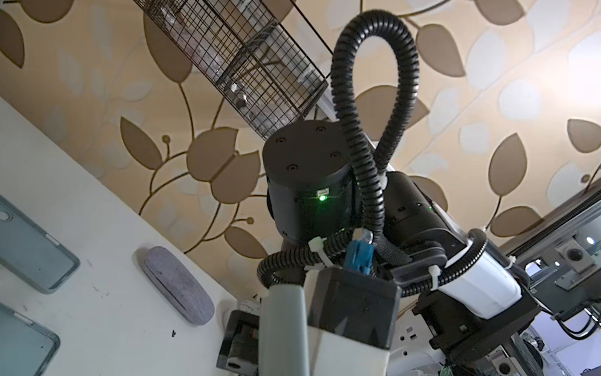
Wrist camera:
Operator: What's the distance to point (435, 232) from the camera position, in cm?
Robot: 26.5 centimetres.
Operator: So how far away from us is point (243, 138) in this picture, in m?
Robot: 0.699 metres.
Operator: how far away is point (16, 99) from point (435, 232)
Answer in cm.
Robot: 79.8 centimetres.
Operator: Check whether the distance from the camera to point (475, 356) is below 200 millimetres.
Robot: No.
